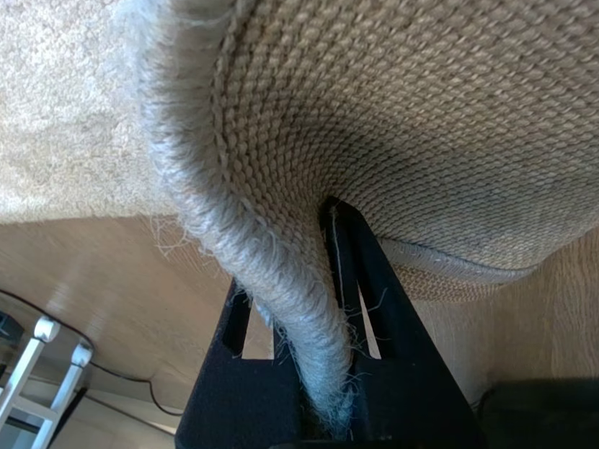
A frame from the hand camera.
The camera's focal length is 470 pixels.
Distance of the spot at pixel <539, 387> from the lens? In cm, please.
55.2 cm
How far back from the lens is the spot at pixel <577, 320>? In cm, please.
41.9 cm
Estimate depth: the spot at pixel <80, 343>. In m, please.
1.060 m
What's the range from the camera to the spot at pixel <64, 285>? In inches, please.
27.9 in
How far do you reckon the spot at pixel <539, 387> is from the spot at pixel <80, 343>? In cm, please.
94.6 cm
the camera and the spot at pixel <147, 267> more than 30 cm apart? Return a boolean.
True
